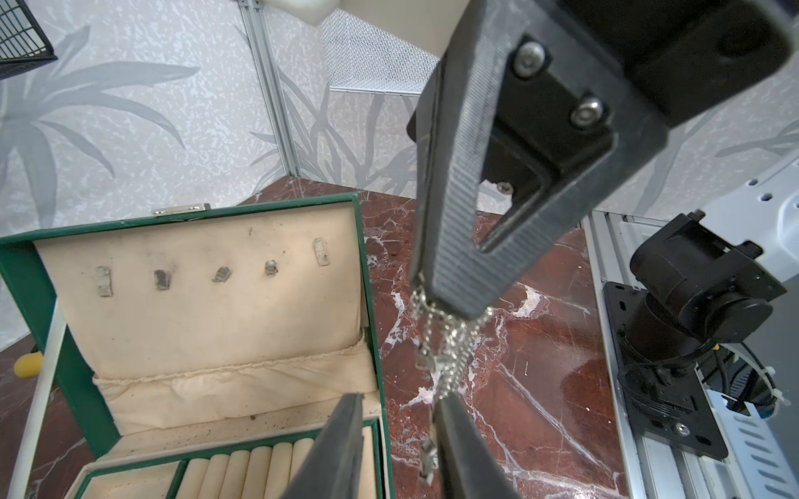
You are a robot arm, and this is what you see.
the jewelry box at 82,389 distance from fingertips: 27.0 centimeters
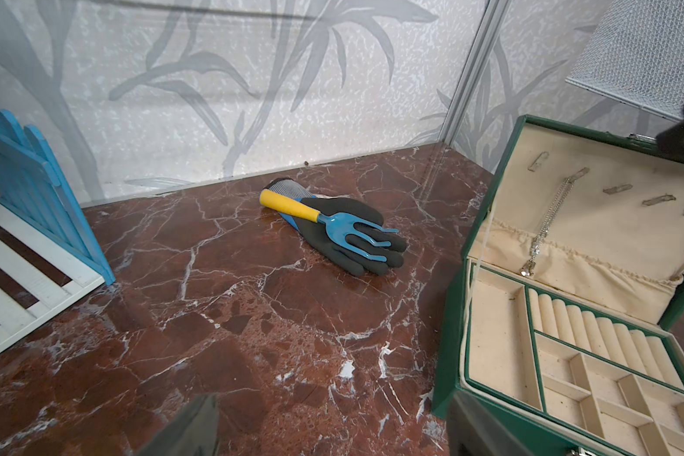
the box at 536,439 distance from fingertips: 25.1 centimeters
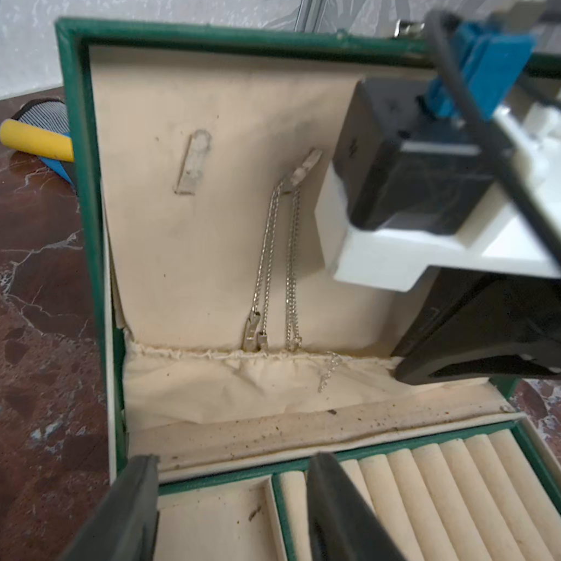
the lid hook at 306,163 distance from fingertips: 9.7 centimeters
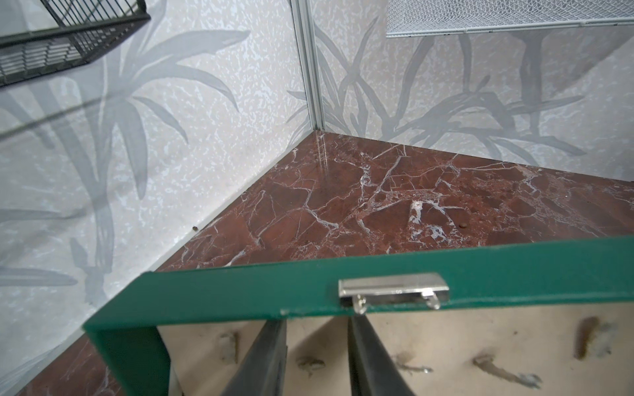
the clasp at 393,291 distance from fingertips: 4.3 centimeters
